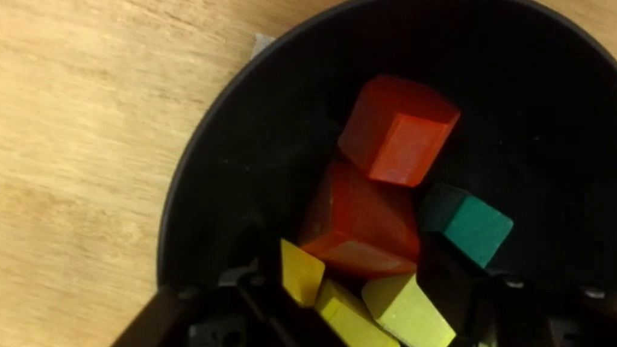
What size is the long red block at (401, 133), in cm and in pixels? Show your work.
Real size ≈ 3.4 cm
Edge pixels: (354, 107), (436, 154)
Apparent size = sqrt((436 - 354)^2 + (154 - 107)^2) = 95 px
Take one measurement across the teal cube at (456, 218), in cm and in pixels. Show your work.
Real size ≈ 3.7 cm
Edge pixels: (424, 198), (500, 245)
Apparent size = sqrt((500 - 424)^2 + (245 - 198)^2) = 89 px
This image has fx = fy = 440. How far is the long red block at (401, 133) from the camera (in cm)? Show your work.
Depth = focal length * real size / apparent size = 440 * 3.4 / 95 = 15.7 cm
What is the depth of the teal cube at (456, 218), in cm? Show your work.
Depth = focal length * real size / apparent size = 440 * 3.7 / 89 = 18.3 cm
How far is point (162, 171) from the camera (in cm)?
19.0
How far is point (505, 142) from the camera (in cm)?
17.9
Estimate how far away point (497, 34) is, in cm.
14.3
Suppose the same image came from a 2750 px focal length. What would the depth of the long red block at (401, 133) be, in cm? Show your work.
Depth = focal length * real size / apparent size = 2750 * 3.4 / 95 = 98.4 cm
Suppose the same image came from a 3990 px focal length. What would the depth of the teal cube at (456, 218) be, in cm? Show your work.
Depth = focal length * real size / apparent size = 3990 * 3.7 / 89 = 165.9 cm
